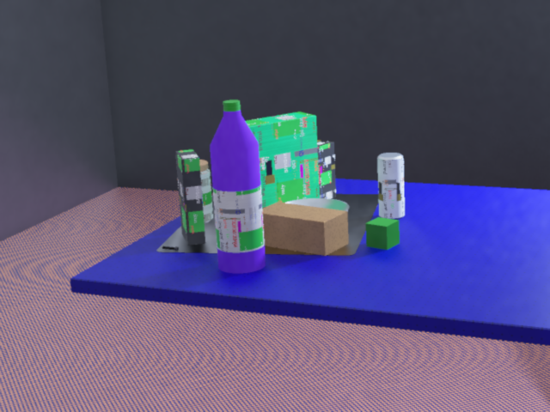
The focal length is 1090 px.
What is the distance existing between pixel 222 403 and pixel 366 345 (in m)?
0.663

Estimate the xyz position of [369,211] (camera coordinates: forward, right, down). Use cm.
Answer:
(234.7, 20.2, 1.2)

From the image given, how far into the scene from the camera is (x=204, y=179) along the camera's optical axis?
229.7 cm

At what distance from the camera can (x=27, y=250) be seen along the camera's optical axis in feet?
17.541

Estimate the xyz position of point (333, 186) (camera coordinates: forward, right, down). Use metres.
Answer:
(2.459, 0.132, -0.043)

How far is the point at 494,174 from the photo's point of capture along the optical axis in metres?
5.496

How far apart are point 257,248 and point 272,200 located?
0.323 meters

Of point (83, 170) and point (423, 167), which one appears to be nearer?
point (423, 167)

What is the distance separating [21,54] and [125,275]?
379.4 centimetres

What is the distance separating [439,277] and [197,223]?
20.36 inches

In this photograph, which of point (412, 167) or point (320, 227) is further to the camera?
point (412, 167)

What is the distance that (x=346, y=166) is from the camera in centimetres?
582.1

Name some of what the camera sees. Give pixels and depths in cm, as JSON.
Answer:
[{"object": "box", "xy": [304, 228], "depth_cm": 208.2}, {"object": "can", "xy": [391, 185], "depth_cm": 225.5}]

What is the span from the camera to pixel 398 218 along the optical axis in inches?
89.67

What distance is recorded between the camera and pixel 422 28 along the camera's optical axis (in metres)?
5.449

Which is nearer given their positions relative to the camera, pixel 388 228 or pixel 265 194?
pixel 388 228

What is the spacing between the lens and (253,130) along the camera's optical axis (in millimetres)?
2253

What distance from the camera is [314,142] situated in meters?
2.340
